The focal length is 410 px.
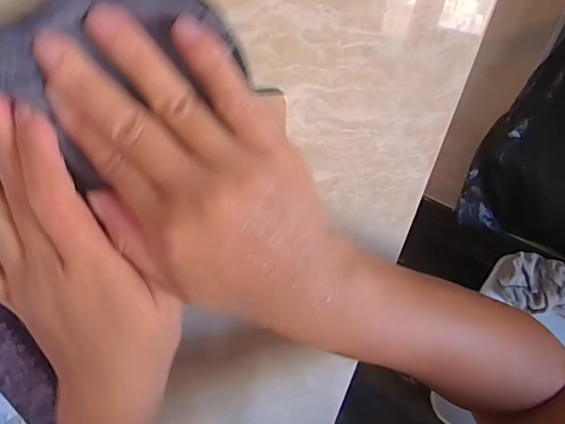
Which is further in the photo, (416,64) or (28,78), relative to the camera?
(416,64)

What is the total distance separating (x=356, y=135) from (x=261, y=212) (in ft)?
0.31

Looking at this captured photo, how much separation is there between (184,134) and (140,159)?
2.0cm

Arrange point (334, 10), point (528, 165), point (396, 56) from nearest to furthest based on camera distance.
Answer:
point (334, 10) < point (396, 56) < point (528, 165)

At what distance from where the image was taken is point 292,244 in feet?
0.59

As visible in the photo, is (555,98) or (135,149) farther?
(555,98)

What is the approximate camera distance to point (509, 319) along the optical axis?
276 mm

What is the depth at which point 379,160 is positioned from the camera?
0.25 metres

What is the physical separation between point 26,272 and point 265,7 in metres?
0.16

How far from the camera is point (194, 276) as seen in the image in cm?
17.3

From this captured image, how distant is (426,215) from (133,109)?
0.97m

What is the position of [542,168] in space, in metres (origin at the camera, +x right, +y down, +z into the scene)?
(0.535, -0.090, 0.834)

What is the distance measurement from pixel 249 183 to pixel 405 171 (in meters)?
0.14

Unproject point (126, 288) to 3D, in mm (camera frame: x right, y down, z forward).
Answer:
(-71, 35, 185)

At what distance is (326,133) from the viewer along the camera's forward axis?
0.23 metres

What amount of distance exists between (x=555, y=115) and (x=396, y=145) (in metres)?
0.72

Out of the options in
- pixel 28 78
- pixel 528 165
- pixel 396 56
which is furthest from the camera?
pixel 528 165

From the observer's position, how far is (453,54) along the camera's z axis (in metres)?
0.22

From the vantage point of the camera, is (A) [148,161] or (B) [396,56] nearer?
(A) [148,161]

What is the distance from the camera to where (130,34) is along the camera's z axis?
0.16 m

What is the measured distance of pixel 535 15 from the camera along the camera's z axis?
0.73 m

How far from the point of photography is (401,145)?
0.25 m

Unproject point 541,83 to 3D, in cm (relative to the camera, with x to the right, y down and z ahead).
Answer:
(49.2, -24.5, 77.1)
